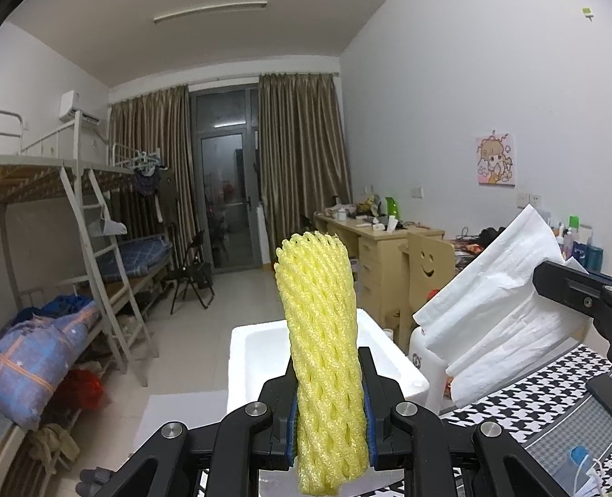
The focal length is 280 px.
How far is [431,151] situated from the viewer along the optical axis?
75.30 inches

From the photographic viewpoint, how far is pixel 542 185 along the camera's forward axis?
999 mm

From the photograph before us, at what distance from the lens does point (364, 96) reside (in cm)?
295.0

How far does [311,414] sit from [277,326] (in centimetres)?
27.0

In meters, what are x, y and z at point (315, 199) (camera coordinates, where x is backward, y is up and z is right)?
(-3.775, 0.671, 0.123)

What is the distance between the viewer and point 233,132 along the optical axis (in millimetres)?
3601

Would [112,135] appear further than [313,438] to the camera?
Yes

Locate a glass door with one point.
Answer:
[228, 199]

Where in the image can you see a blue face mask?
[584, 469]

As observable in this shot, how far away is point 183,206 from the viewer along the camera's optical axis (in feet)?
11.315

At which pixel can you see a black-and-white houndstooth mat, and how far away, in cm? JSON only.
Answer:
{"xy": [532, 396], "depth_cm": 30.2}

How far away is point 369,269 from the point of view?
6.622 feet

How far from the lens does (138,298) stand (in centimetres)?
263.4

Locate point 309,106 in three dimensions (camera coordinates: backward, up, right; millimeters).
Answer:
(-3536, 1985, 14)

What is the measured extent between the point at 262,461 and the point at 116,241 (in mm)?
2071

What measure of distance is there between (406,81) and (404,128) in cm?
46.3

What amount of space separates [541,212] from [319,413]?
4.873 feet

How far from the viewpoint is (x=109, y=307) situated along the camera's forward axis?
4.403ft

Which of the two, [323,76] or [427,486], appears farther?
[323,76]

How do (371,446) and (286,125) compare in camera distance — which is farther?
(286,125)
